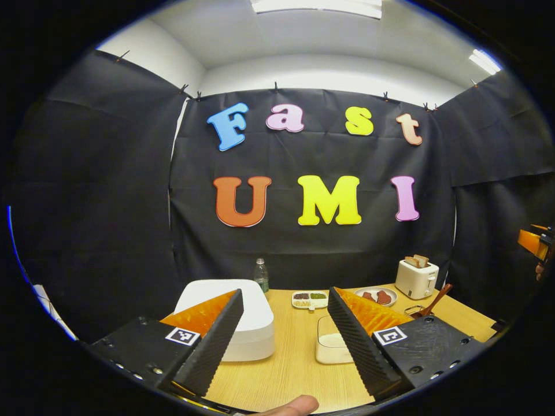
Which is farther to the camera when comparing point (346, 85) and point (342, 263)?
point (346, 85)

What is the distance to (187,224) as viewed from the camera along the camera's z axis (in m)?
0.942

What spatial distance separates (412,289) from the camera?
20.47 inches

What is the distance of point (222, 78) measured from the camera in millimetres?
1094

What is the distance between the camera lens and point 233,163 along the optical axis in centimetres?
97.9

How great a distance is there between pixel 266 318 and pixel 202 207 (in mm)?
784

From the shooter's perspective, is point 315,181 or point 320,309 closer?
point 320,309

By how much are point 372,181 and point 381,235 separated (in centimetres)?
33.6

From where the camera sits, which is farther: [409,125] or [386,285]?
[409,125]

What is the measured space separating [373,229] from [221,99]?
1.320 metres

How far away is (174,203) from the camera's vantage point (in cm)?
94.0

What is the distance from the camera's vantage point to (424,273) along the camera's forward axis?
48.0 centimetres

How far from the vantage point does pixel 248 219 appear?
945 mm

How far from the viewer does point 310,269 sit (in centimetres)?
89.8

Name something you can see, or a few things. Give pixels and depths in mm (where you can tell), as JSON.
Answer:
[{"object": "small divided dish", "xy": [309, 299], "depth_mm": 681}, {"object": "worktop", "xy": [293, 370]}, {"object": "bottle", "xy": [261, 274], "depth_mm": 695}, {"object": "cooker", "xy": [247, 323], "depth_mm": 301}]

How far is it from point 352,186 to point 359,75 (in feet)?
3.608

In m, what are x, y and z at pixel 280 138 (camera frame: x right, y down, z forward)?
(0.009, -0.442, 0.976)

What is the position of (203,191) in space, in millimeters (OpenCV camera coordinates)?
(-413, -103, 963)
